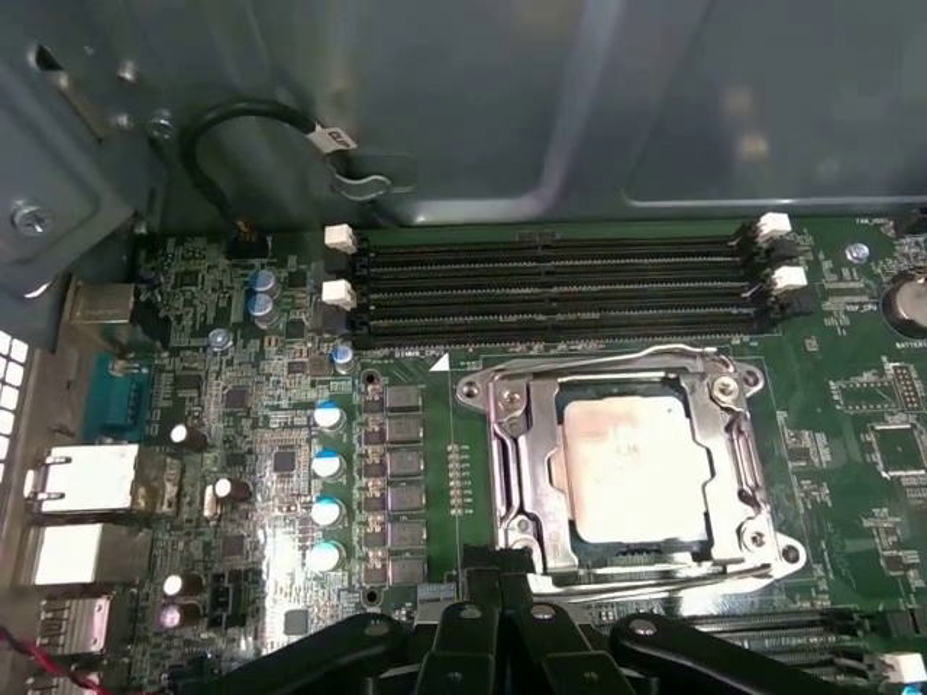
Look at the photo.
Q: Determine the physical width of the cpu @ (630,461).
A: 0.046 meters.
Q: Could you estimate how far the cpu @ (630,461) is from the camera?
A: 0.176 meters.
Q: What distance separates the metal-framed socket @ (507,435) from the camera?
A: 0.181 meters.
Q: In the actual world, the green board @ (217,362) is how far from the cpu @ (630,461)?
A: 0.138 meters.
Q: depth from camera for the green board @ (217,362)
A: 0.191 meters.
